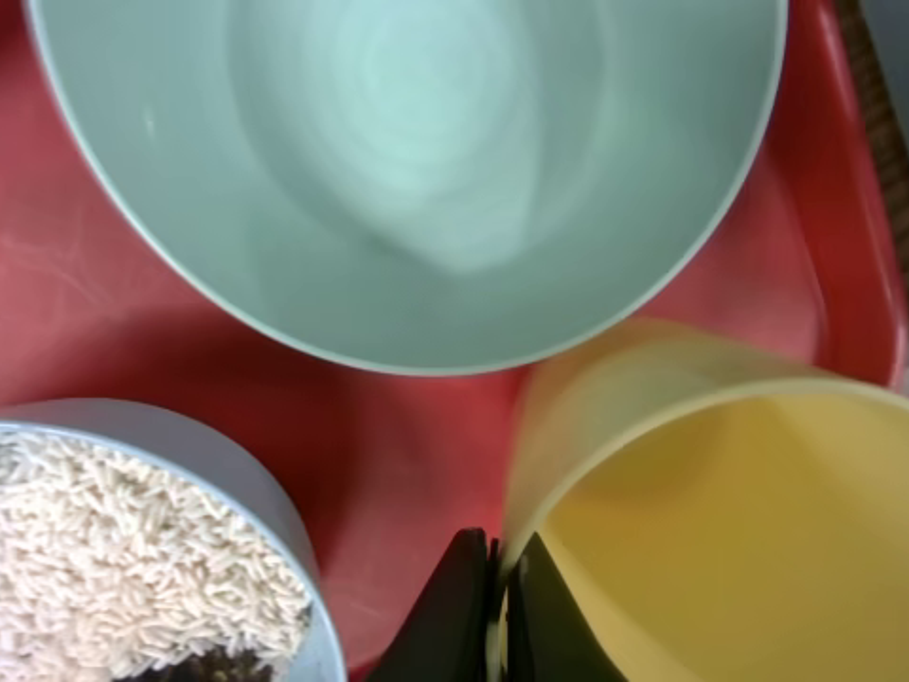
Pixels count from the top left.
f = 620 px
Ignoring sideways offset, the red tray seen at 44,311 is ahead of the fingertips along the gripper's pointing direction by 5.6 cm.
To bring the tool in line with the red tray seen at 44,311, nudge it left.
